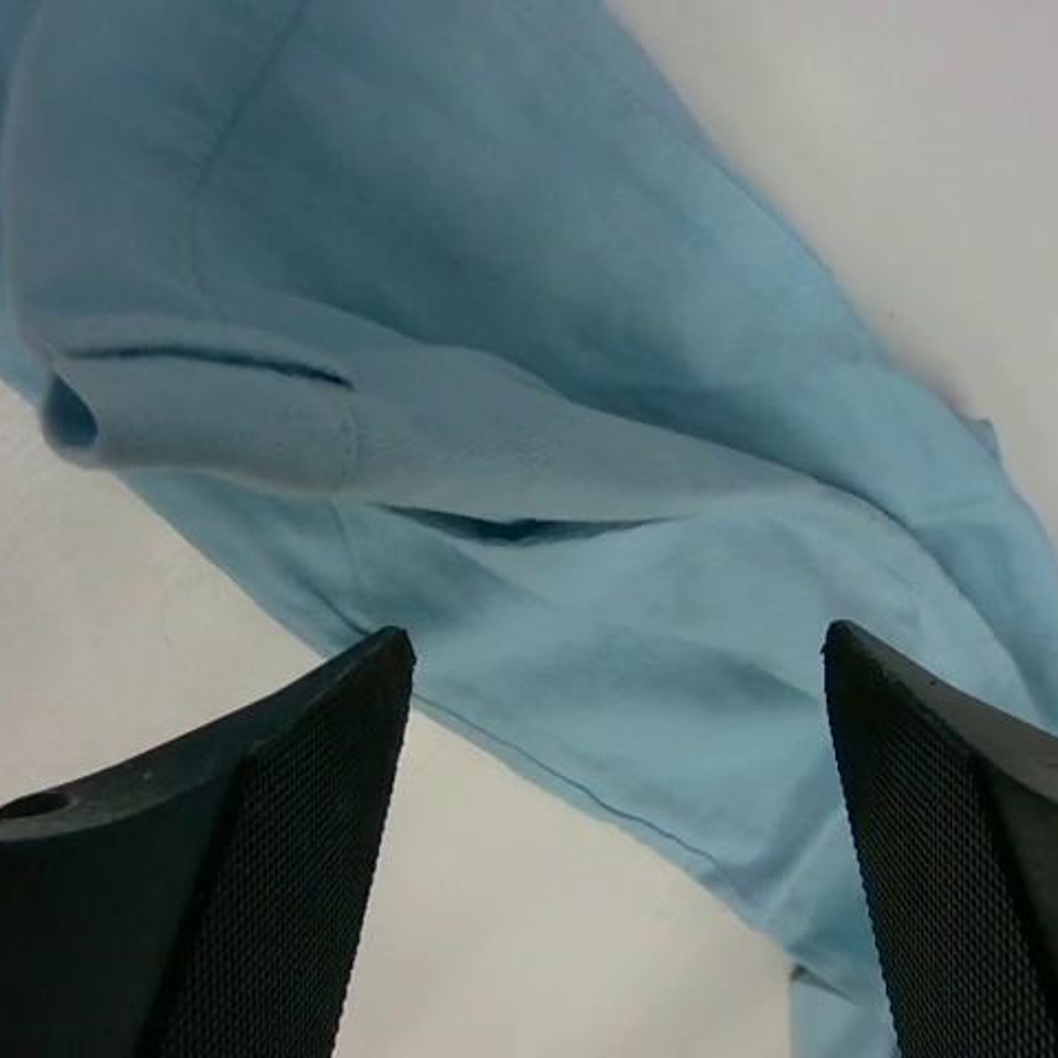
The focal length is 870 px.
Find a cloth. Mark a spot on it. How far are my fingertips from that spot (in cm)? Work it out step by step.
Where the fingertips would meet: pixel (608, 640), depth ≈ 14.9 cm
Cloth: pixel (563, 441), depth ≈ 20.9 cm
Forward = object depth − fingertip depth = 20.9 − 14.9 = 6.0 cm
Right of the fingertips ≈ -1.2 cm
Down from the fingertips ≈ -4.0 cm
Distance = √(forward² + right² + down²) = √(6.0² + (-1.2)² + (-4.0)²) = 7.3 cm
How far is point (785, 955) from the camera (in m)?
0.555
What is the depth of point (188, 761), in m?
0.087
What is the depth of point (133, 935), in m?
0.065
